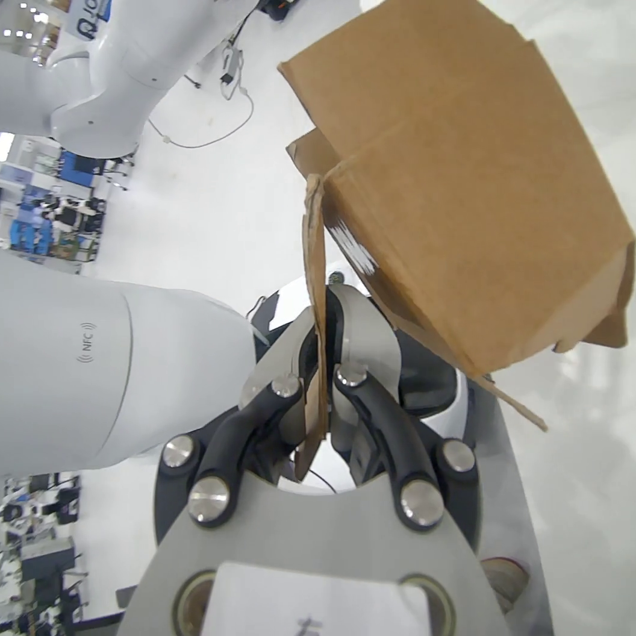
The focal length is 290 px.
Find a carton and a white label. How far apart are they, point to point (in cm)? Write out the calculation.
Carton: at (464, 193), depth ~ 7.9 cm
White label: at (250, 601), depth ~ 4.4 cm
Gap in the image plane ~ 9.5 cm
Depth gap = 7.9 - 4.4 = 3.5 cm
Straight-line distance = sqrt(gap in the image plane**2 + depth gap**2) = sqrt(9.5**2 + 3.5**2) = 10.1 cm
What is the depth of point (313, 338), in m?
0.104
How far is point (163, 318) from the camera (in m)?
0.336
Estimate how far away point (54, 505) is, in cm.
355.9
